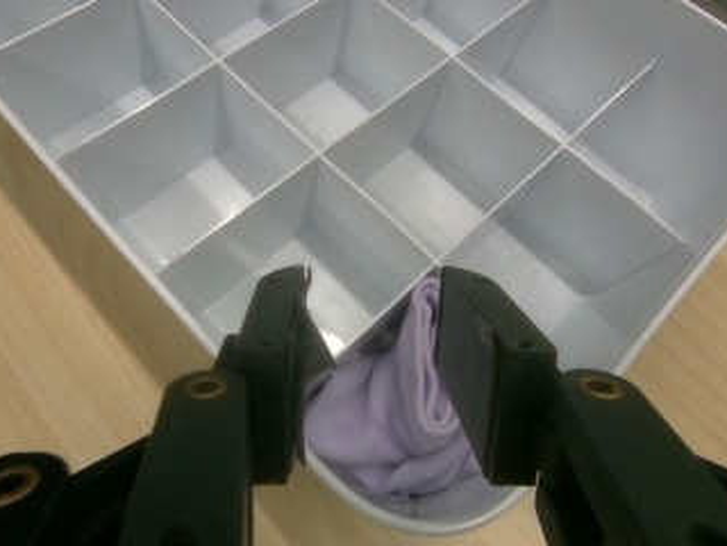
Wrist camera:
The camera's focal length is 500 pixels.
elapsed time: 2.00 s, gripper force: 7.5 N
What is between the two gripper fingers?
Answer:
It's a piece of folded purple fabric.
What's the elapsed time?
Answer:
The elapsed time is 2.00 s.
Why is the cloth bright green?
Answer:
The cloth isn't green; it's light purple.
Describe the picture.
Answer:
Two black gripper fingers are at a light purple cloth in the corner compartment of a grey divided tray on a light wooden surface.
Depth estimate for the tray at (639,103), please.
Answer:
Roughly 0.251 m from the viewpoint.
